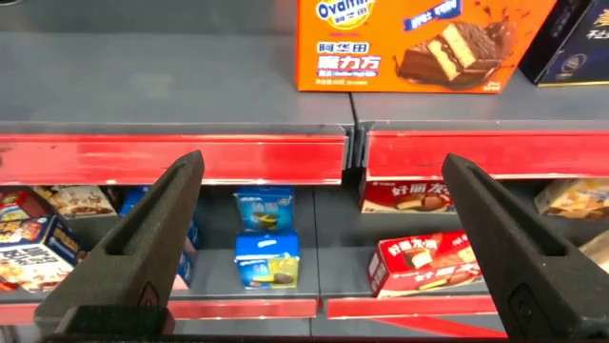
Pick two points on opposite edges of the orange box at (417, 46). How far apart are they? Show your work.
True span ≈ 17.3 cm
Endpoints: (298, 46), (527, 46)
Span in the image = 527 - 298 = 229 px
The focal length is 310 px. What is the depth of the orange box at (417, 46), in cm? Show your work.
Distance from the camera = focal length · true span / span in the image = 310 · 17.3 / 229 = 23.4 cm
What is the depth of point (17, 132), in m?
0.231
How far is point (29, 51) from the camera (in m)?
0.296
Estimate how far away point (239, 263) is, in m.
0.466
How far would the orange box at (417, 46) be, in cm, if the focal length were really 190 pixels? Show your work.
Distance from the camera = focal length · true span / span in the image = 190 · 17.3 / 229 = 14.4 cm
